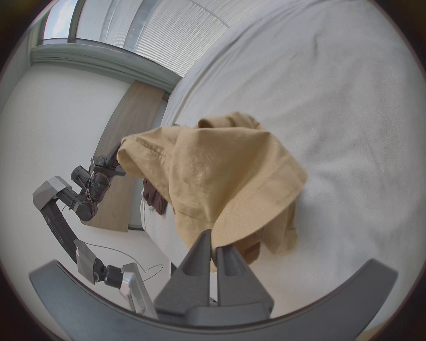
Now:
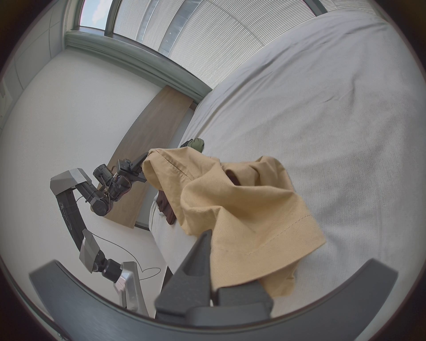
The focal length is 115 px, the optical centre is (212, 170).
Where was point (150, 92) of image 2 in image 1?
[120, 90]
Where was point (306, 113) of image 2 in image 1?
[273, 72]
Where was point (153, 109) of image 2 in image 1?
[125, 106]
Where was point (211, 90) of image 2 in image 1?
[181, 78]
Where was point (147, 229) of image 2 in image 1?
[141, 229]
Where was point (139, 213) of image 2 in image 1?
[130, 215]
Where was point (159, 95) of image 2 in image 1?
[129, 91]
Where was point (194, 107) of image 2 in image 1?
[166, 98]
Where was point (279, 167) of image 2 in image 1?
[254, 122]
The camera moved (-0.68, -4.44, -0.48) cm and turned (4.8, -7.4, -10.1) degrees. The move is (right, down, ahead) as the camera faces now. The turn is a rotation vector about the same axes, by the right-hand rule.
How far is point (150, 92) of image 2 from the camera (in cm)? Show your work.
Match in image 1: (120, 90)
Lens distortion: too large to triangulate
Estimated depth ≈ 110.1 cm
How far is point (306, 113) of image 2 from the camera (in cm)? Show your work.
Match in image 1: (273, 72)
Lens distortion: too large to triangulate
Estimated depth ≈ 17.1 cm
